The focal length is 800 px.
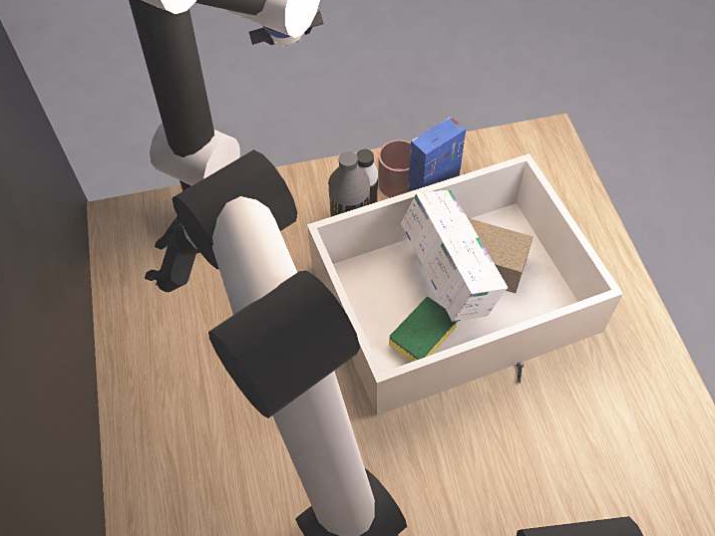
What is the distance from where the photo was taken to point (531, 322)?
1.189m

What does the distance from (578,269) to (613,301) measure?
0.097 metres

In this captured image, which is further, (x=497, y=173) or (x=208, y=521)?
(x=497, y=173)

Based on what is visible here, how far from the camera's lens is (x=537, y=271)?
4.515 feet

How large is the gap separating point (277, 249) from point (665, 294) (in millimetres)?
1580

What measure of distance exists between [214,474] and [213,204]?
0.498m

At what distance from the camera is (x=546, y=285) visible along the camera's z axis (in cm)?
136.0

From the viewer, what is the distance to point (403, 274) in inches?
54.23

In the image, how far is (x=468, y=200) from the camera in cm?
139.1

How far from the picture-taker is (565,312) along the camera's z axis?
1.197m

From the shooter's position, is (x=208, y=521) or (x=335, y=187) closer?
(x=208, y=521)

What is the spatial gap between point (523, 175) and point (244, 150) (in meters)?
1.219

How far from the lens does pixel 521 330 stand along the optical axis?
1.181 metres

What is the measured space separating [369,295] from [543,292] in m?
0.294

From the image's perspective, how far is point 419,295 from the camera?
1.354 metres

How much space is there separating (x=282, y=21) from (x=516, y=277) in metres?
0.546

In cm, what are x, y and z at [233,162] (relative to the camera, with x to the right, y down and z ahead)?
(-14.0, -11.9, 91.1)

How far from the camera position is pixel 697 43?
264.3cm

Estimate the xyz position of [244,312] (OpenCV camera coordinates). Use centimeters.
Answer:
(-10.3, 4.1, 73.7)

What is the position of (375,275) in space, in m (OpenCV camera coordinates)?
(0.031, 0.013, 1.377)
